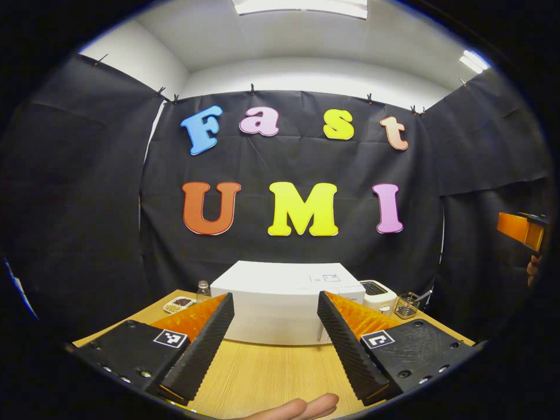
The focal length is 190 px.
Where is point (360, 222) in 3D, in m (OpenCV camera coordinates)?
(0.392, 0.068, 0.851)

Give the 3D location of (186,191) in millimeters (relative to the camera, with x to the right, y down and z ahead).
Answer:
(-479, -112, 867)

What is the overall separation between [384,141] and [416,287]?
3.259 ft

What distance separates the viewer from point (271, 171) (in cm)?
91.5

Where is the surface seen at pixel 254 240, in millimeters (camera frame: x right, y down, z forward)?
(-121, 166, 873)

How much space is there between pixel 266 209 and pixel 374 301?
0.651 m

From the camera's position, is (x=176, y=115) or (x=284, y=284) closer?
(x=284, y=284)

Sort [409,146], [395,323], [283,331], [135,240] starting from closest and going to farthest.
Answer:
1. [395,323]
2. [283,331]
3. [135,240]
4. [409,146]

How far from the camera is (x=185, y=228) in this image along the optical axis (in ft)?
2.770

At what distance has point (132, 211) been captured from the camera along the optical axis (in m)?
0.738

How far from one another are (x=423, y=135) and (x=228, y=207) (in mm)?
1346

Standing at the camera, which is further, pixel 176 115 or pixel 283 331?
pixel 176 115

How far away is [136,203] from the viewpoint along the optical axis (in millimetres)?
765

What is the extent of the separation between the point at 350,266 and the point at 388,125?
98.2 centimetres

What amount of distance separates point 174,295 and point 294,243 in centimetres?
65.0

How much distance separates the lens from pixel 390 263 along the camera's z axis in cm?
81.5

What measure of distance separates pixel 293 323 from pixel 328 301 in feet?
1.207

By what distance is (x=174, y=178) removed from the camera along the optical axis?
2.832ft

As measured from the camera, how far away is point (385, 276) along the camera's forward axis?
807mm

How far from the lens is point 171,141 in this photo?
0.882m

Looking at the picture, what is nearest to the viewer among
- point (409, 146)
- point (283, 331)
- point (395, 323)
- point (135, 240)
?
point (395, 323)

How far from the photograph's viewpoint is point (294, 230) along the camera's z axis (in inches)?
34.94

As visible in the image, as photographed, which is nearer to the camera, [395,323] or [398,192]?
[395,323]
